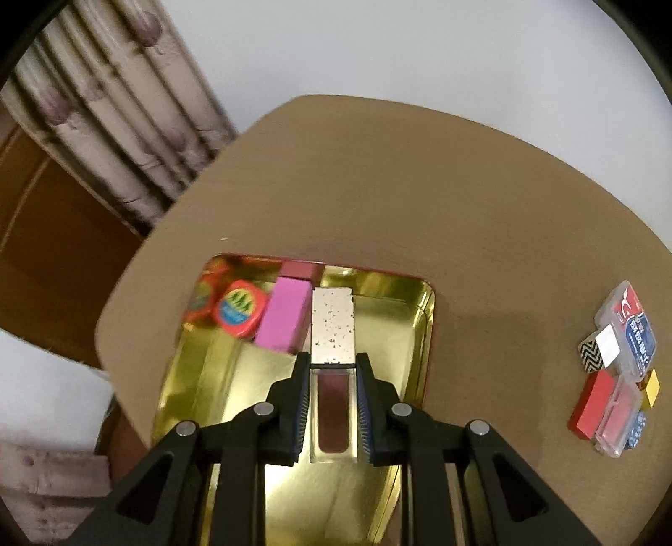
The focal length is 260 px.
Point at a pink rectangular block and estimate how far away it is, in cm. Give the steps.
Position in the image: (283, 325)
Edges: (275, 350), (298, 280)
Size in the image = sqrt((298 - 275)**2 + (350 - 280)**2) = 74 px
True size ~ 5.7 cm
Distance from the camera = focal length * true size / size in the image = 260 * 5.7 / 74 = 20.0 cm
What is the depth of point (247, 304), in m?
0.21
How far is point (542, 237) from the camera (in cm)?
20.9
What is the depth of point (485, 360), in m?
0.17
